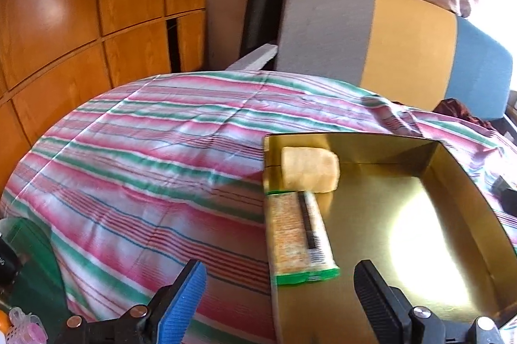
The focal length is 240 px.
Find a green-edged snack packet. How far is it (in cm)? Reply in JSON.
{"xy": [300, 236], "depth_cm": 22.2}
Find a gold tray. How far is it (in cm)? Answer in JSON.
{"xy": [478, 204], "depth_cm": 23.6}
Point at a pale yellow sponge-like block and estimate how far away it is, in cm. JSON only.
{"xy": [310, 174], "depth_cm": 26.9}
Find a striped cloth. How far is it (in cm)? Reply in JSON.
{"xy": [146, 165], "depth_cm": 31.6}
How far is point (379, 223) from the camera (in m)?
0.26
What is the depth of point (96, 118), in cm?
42.4
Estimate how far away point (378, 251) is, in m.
0.24
